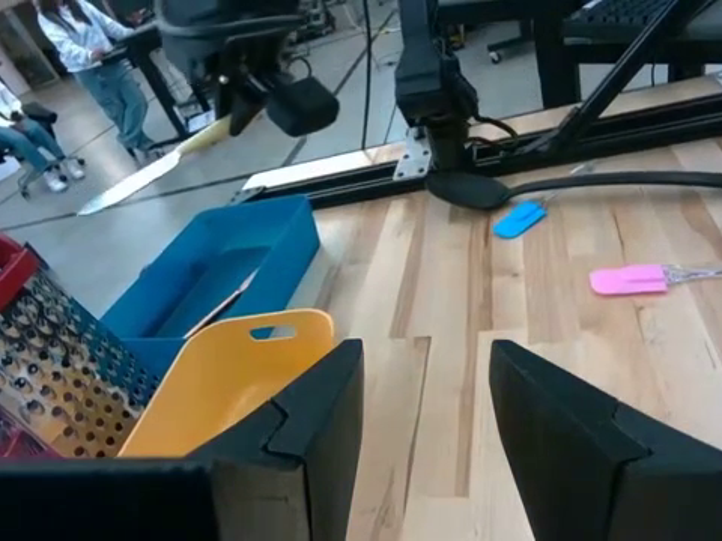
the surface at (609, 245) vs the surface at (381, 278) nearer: The surface at (609, 245)
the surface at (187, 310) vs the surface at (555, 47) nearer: The surface at (187, 310)
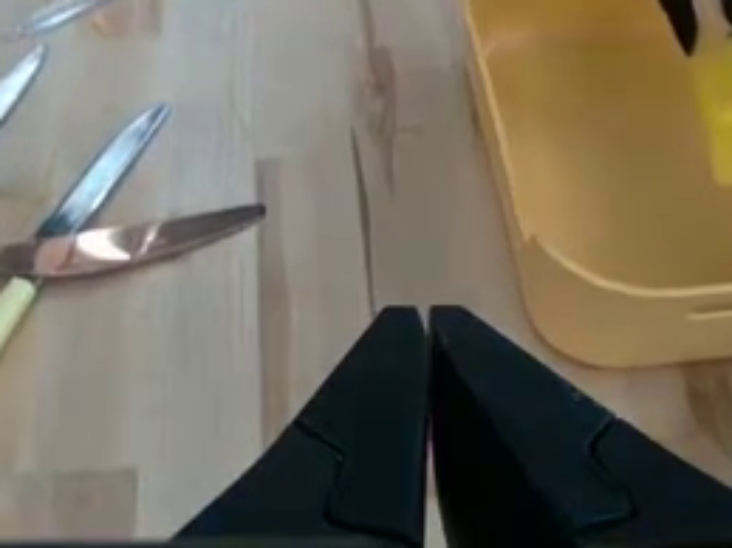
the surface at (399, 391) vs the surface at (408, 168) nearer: The surface at (399, 391)
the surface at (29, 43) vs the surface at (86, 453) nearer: The surface at (86, 453)
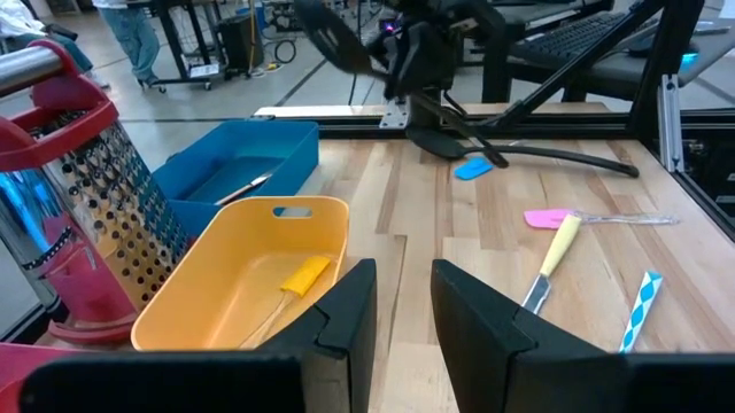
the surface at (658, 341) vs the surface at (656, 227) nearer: The surface at (658, 341)
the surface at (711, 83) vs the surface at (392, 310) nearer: The surface at (392, 310)
